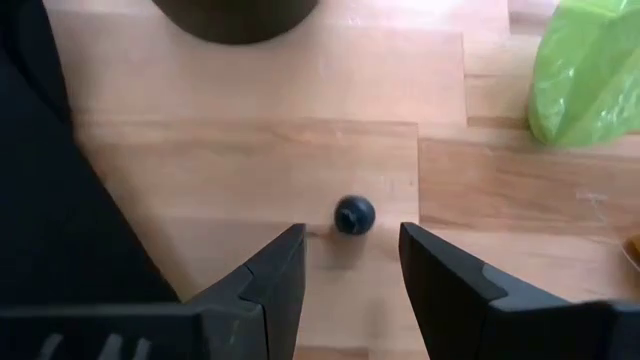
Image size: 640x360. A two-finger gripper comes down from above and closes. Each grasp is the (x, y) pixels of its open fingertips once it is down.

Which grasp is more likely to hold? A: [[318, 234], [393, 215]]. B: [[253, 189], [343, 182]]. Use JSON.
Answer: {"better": "A", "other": "slips"}

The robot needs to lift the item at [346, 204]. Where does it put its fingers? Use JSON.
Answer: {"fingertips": [[308, 221], [399, 214]]}

